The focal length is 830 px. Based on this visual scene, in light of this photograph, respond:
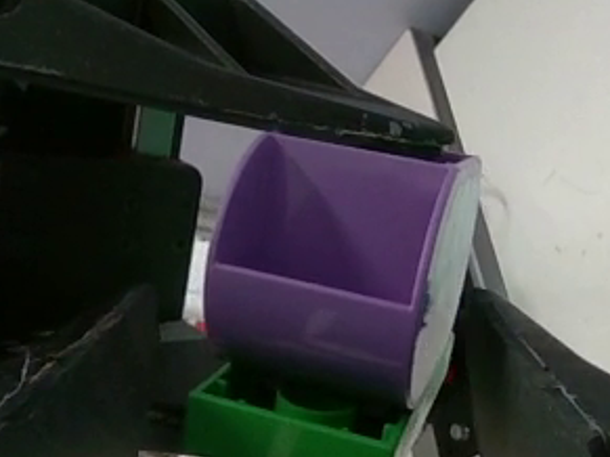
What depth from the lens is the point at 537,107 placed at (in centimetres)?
59.3

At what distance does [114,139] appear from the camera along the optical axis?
0.663ft

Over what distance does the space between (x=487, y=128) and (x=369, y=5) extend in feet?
0.60

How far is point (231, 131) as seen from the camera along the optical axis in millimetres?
865

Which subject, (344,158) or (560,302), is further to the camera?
(560,302)

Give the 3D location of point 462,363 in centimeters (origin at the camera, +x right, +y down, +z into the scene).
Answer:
(11.1, 9.5, 57.8)

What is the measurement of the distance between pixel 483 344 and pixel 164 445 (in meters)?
0.06

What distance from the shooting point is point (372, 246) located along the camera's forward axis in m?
0.12

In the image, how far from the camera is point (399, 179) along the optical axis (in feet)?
0.40

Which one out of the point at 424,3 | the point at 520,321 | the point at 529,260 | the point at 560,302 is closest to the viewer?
the point at 520,321

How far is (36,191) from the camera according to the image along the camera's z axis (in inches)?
7.08

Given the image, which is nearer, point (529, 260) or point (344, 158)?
point (344, 158)

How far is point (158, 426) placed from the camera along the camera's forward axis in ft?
0.49

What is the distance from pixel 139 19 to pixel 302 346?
0.310ft

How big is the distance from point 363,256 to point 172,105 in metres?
0.04

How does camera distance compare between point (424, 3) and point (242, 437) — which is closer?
point (242, 437)

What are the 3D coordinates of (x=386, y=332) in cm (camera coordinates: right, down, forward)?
(1.1, 1.4, 11.4)

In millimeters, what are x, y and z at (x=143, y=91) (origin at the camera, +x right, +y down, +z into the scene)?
(-27, -23, 139)

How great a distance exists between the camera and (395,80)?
770mm

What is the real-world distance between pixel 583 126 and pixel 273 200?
1.526ft

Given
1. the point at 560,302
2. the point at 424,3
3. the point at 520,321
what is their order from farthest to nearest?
the point at 424,3, the point at 560,302, the point at 520,321

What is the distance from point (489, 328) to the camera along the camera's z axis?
12.6 cm
